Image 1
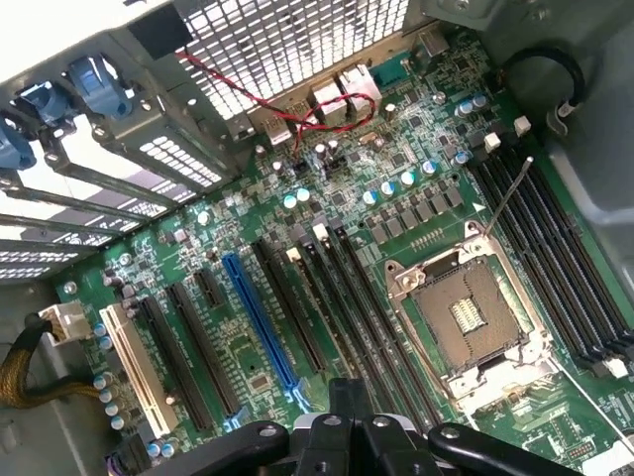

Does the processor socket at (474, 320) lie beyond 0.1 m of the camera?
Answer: Yes
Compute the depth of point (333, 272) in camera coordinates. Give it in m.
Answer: Around 0.246 m
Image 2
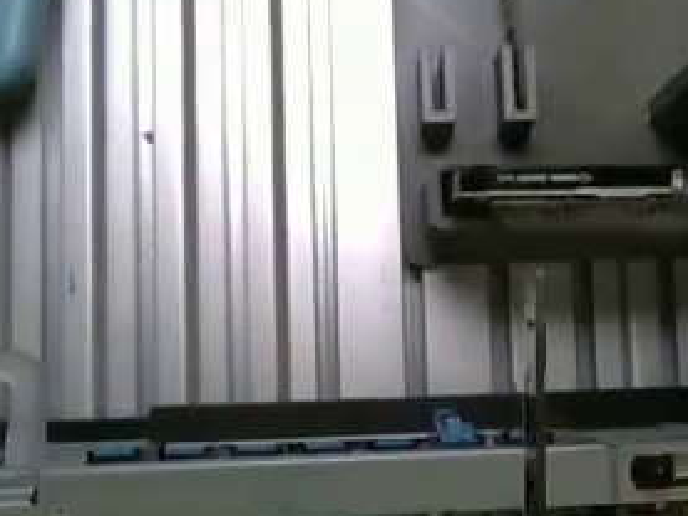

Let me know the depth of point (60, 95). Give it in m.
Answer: Around 0.460 m
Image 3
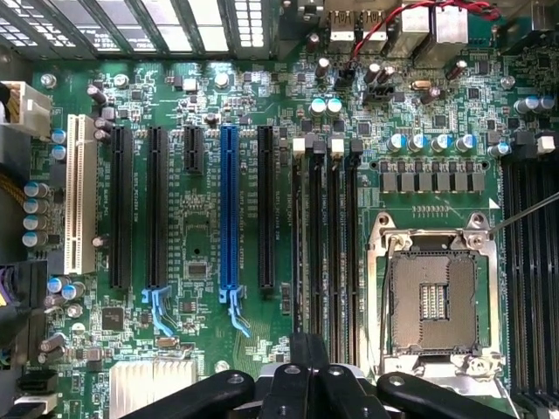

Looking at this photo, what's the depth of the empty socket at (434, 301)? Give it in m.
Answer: Around 0.196 m
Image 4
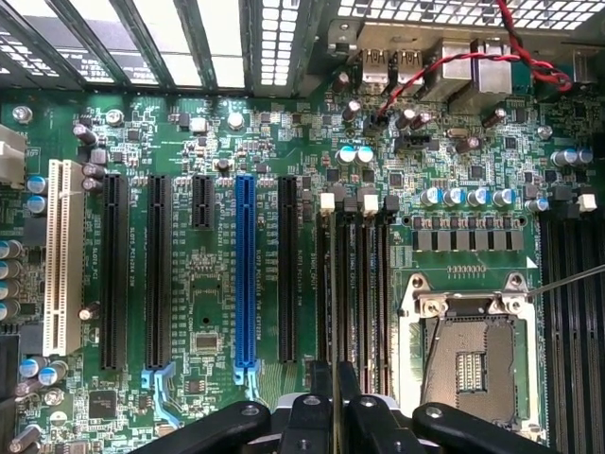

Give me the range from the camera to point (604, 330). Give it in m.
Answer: Around 0.201 m
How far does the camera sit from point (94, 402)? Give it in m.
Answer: Around 0.173 m
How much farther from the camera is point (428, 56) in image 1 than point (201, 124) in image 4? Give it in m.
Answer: 0.045 m
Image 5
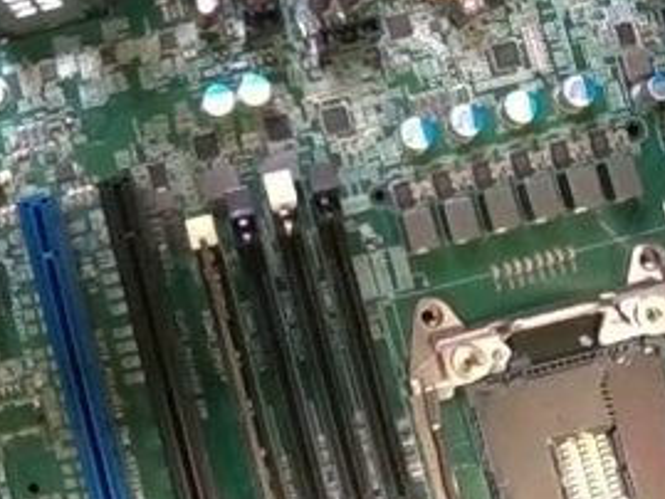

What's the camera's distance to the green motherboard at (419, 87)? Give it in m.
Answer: Around 0.251 m
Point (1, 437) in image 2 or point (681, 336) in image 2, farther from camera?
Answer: Point (681, 336) in image 2
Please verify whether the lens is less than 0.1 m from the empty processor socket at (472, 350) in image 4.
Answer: No
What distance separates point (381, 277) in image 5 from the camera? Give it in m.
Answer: Around 0.248 m
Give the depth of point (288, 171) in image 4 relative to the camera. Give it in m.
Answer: Around 0.190 m
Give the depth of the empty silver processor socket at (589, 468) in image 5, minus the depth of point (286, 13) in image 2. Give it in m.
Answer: -0.215 m
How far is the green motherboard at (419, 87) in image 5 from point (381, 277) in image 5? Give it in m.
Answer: Around 0.049 m
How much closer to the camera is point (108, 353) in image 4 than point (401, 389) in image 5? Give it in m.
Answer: 0.078 m
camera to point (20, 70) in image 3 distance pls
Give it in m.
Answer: Around 0.196 m
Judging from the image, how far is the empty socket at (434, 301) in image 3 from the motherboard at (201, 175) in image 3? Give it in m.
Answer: Around 0.153 m
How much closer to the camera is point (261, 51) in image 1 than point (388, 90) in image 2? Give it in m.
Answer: 0.286 m
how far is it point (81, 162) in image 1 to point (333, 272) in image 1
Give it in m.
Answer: Around 0.148 m
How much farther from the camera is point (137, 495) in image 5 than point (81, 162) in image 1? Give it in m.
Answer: 0.087 m
